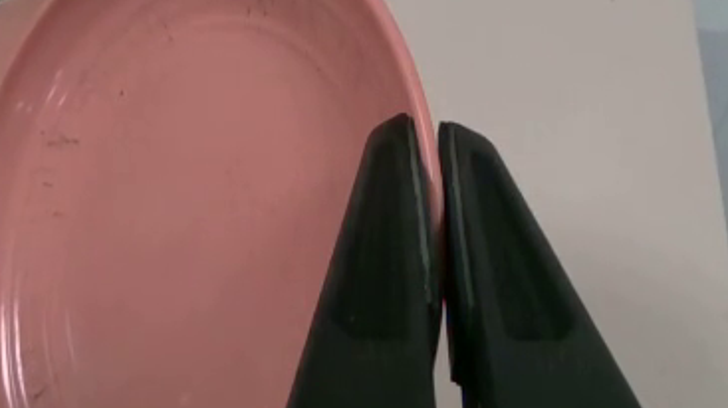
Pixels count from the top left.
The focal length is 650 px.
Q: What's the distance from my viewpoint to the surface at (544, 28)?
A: 50.4 centimeters
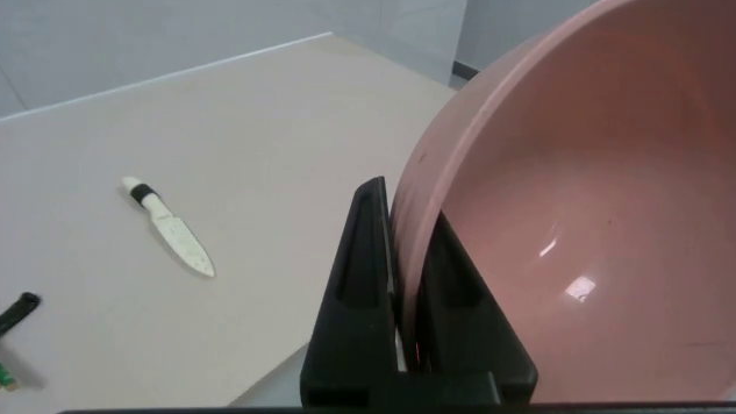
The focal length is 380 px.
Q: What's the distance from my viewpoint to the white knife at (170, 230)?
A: 42.2 centimeters
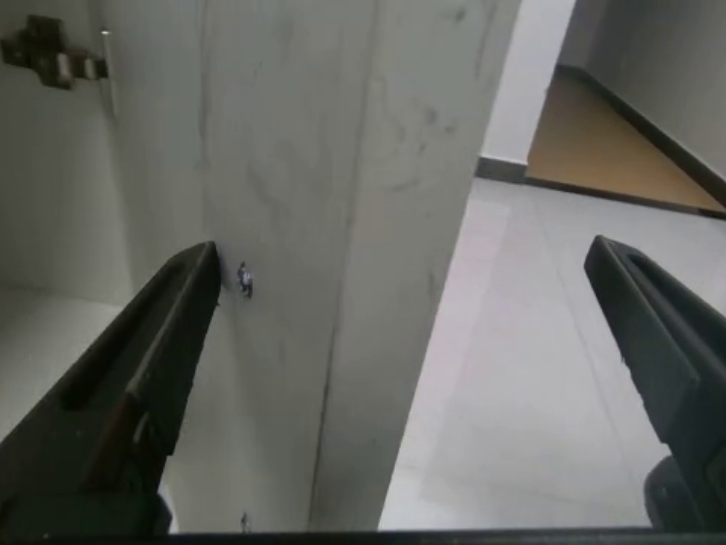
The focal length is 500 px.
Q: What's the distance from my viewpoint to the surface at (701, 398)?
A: 7.9 centimeters
